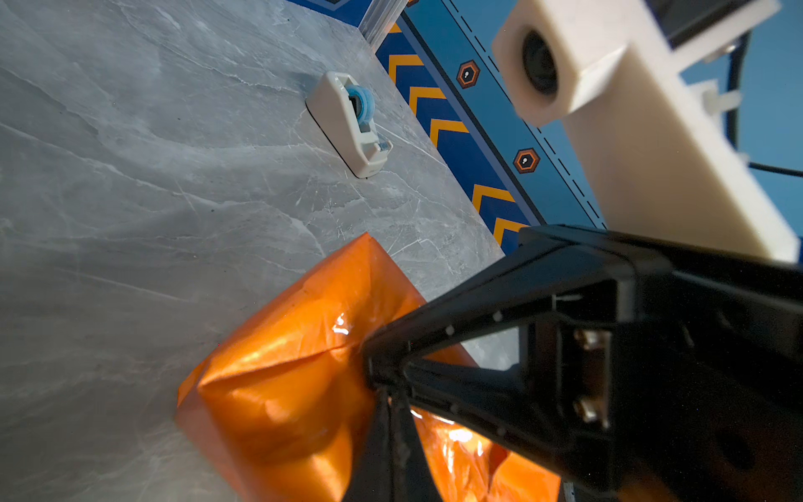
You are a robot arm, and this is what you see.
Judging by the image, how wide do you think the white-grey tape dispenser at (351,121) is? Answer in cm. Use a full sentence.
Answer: Edge to edge, the white-grey tape dispenser at (351,121) spans 6.9cm.
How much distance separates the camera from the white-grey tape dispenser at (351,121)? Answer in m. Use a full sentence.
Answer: The white-grey tape dispenser at (351,121) sits 0.337m from the camera.
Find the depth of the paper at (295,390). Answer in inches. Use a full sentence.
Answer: The depth of the paper at (295,390) is 3.2in.
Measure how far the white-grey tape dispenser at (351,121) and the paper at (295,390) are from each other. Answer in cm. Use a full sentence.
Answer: The straight-line distance between the white-grey tape dispenser at (351,121) and the paper at (295,390) is 31.1cm.
